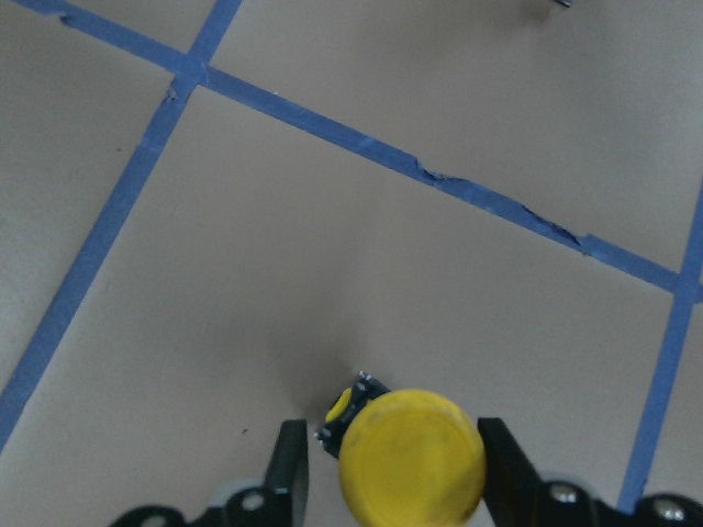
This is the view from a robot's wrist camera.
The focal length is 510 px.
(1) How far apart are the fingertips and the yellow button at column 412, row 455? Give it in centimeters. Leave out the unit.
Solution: 2.3
